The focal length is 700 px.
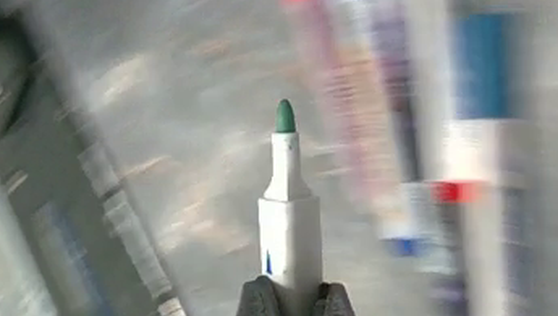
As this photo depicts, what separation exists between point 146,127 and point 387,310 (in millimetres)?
160

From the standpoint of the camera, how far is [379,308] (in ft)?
0.821

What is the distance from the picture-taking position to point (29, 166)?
435 mm

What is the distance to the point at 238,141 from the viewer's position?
29.7 centimetres

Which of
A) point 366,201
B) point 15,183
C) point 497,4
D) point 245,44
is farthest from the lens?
point 15,183

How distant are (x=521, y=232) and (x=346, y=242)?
7.1 cm

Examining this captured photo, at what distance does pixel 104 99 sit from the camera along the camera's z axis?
0.372 m

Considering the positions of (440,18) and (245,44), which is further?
(245,44)

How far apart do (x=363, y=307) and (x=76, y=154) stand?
0.209 m

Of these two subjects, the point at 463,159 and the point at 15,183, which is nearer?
the point at 463,159

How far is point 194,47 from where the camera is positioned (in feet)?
1.027

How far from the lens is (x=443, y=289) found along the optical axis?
22.9 centimetres

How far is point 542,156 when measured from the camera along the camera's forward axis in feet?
0.659

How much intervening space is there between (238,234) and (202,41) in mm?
84

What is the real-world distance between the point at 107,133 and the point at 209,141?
0.278 ft

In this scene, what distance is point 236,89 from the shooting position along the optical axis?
0.969ft

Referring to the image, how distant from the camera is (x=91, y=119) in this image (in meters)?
0.383

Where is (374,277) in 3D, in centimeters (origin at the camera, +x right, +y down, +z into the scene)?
(3.5, 4.4, 25.1)

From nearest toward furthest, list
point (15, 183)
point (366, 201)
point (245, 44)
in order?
point (366, 201) < point (245, 44) < point (15, 183)

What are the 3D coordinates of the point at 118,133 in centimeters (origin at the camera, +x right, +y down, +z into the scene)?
(-8.2, -1.2, 36.5)

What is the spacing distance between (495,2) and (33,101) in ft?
0.990

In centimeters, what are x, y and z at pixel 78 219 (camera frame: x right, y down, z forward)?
(-11.3, 3.6, 40.1)
